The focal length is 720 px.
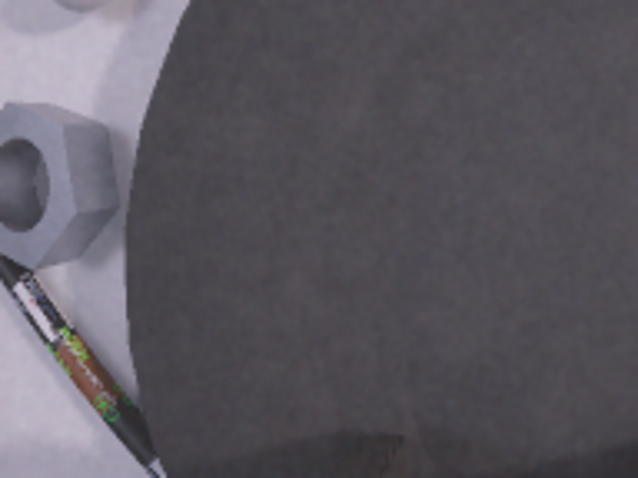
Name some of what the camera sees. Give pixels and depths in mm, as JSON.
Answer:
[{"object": "pen", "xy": [74, 356], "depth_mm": 164}, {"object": "nut", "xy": [14, 184], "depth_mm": 165}]

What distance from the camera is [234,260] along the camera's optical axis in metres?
0.14

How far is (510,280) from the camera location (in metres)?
0.13

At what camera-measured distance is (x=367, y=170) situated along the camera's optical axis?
134 millimetres

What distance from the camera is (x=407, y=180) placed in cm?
13.4

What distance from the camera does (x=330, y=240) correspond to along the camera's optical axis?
13.7cm

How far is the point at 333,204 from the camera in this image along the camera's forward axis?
0.447 ft

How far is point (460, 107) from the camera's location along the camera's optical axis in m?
0.13

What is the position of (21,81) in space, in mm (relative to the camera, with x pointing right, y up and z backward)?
(-78, 38, -171)

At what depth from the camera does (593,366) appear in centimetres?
12.7
